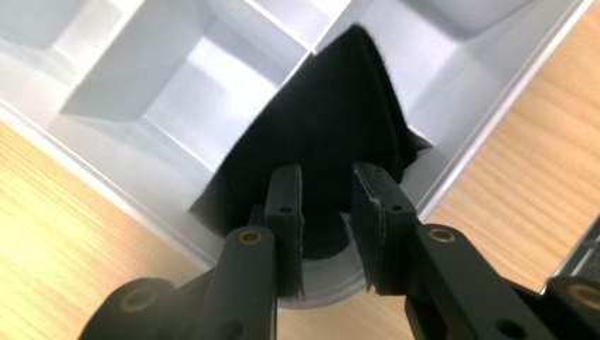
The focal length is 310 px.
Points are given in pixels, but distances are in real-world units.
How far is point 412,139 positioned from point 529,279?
0.13m

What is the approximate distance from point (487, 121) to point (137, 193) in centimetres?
11.7

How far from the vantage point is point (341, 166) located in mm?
119

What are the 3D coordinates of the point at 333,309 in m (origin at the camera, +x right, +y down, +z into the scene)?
(0.019, 0.079, 0.173)

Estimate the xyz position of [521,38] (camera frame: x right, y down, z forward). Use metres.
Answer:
(0.087, -0.051, 0.119)

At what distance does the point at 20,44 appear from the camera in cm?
14.7

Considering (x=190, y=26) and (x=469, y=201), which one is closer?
(x=190, y=26)

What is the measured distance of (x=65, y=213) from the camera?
17.2cm

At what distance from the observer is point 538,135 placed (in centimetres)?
17.5

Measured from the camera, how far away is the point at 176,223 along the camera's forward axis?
0.10m

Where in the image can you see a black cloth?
(331, 135)

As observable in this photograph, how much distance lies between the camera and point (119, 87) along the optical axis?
0.444ft

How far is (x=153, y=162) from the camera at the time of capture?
0.449ft

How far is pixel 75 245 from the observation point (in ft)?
0.57

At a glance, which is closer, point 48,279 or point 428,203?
point 428,203

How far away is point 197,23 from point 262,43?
0.03 m

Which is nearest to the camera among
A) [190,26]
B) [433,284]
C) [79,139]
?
[433,284]

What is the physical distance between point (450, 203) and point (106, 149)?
0.17 metres
